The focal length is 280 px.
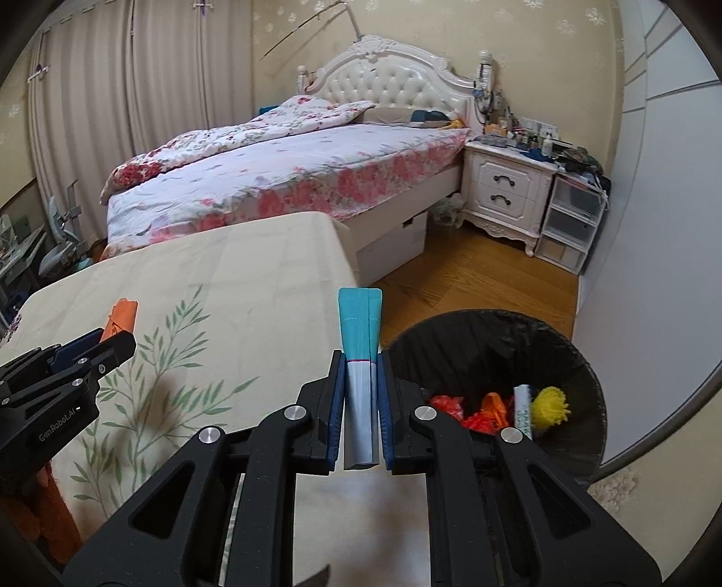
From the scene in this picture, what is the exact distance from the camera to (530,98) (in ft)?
3.982

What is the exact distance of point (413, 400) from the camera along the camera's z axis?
86 mm

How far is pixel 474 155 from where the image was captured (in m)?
1.323

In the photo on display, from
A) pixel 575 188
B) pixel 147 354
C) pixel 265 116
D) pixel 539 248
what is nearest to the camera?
pixel 147 354

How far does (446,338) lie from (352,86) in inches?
93.01

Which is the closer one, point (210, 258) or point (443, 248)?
point (210, 258)

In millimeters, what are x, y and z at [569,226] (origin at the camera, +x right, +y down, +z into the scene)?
(1153, -360, 1207)

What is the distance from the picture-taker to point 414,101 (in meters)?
1.651

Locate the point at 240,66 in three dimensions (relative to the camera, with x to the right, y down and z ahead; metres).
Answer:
(-1.305, -2.417, 2.031)

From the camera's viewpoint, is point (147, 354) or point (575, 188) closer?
point (147, 354)

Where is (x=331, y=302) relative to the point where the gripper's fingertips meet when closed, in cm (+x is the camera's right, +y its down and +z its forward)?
(-2.8, -2.7, 11.4)

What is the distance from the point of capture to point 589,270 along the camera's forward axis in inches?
43.33

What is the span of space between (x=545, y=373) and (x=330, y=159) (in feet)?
2.598

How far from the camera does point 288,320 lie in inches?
8.97

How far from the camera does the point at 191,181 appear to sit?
687mm

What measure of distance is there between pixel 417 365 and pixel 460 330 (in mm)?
70

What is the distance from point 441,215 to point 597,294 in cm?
87.6

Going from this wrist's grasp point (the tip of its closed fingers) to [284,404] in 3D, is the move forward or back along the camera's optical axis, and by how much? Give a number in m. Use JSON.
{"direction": "forward", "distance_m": 0.039}

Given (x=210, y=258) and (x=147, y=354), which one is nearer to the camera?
(x=147, y=354)

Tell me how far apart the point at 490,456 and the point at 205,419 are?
17.7 cm

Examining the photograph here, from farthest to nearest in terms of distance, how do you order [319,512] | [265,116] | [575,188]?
[265,116] > [575,188] > [319,512]

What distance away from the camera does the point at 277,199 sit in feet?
2.135

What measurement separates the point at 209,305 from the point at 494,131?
1.808 m

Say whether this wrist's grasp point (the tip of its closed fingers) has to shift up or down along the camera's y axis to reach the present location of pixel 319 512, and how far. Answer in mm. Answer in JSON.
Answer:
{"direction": "down", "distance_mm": 83}

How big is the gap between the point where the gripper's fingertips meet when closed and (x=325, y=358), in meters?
0.075

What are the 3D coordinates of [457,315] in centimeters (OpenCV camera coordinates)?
(11.7, 2.9, 33.0)

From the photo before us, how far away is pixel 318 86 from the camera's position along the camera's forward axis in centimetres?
208.2
